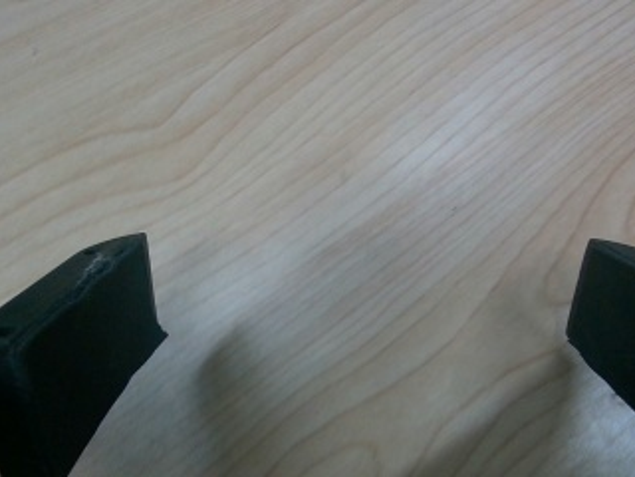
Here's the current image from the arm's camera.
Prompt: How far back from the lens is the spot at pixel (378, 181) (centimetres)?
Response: 12.5 cm

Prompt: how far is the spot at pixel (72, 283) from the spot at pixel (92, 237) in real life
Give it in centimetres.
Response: 6.6 cm

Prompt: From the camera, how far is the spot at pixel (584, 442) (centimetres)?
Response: 9.0 cm

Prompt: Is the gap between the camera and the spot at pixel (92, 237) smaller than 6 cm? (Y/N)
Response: N

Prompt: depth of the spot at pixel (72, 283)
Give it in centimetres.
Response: 6.9 cm

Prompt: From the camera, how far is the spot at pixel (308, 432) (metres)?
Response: 0.098 m

